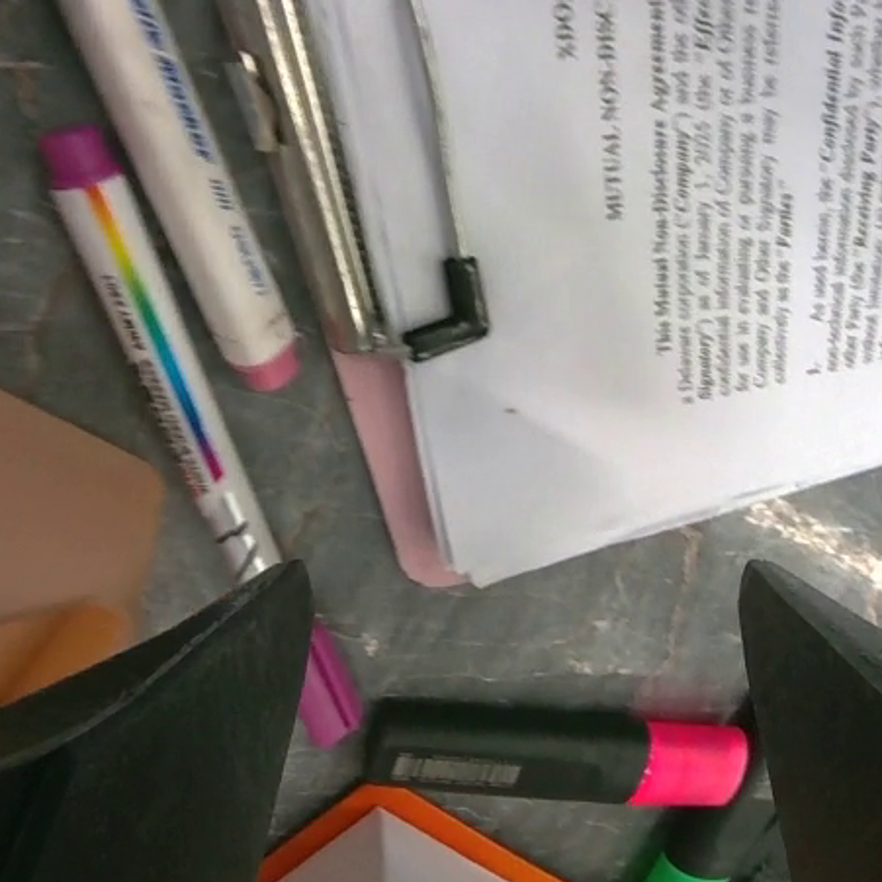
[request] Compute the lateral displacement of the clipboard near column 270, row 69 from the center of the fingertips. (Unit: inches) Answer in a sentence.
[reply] The lateral shift required before the jaws line up with the clipboard near column 270, row 69 is 1.5 inches left.
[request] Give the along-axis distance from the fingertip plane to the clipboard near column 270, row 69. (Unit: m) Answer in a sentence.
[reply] Looking down the gripper's axis, the fingertips are behind the clipboard near column 270, row 69 by 0.050 metres.
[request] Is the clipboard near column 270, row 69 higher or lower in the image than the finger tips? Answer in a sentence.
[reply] In the image, the clipboard near column 270, row 69 appears higher than the finger tips.
